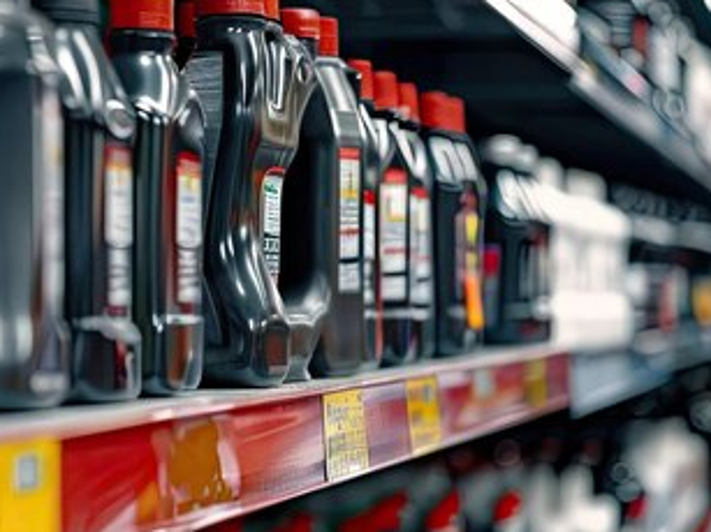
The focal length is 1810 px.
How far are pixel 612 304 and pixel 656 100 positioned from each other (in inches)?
16.0

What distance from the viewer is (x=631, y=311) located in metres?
3.15

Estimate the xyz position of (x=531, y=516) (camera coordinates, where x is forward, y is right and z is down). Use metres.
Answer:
(2.70, 0.26, 0.37)

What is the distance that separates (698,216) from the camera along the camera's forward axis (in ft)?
17.8

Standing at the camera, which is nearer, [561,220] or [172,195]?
[172,195]

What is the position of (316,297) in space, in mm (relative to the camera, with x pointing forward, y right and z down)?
(1451, -32, 25)

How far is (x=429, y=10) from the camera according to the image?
2233 mm

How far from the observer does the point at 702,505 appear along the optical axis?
479 cm

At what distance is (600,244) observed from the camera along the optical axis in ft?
9.95

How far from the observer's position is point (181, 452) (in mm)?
967

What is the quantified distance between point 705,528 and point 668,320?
868 millimetres

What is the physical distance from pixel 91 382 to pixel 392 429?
1.64 feet

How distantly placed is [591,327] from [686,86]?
1.44m

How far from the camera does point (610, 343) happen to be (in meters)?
2.75

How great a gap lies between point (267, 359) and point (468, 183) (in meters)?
0.77

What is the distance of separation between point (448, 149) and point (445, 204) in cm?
8

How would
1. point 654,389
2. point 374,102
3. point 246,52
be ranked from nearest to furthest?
point 246,52, point 374,102, point 654,389

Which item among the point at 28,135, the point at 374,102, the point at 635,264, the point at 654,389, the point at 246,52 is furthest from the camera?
the point at 654,389

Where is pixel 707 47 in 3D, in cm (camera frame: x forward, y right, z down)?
(523, 100, -62)

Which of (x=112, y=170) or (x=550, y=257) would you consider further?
(x=550, y=257)

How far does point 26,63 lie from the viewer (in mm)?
918

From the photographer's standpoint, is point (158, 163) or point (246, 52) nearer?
point (158, 163)

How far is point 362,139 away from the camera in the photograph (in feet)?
5.03
